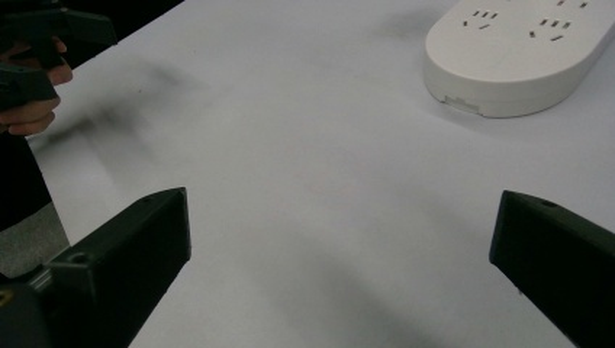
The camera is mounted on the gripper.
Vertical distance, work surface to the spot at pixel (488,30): 3 centimeters
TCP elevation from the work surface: 8 centimeters
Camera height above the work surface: 17 centimeters
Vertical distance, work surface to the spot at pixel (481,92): 2 centimeters
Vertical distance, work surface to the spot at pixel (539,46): 3 centimeters
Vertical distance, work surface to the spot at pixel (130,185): 0 centimeters
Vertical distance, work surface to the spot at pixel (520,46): 3 centimeters
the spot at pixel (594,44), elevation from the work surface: 3 centimeters
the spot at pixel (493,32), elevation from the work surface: 3 centimeters
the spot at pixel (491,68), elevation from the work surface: 3 centimeters
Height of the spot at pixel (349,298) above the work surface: 0 centimeters
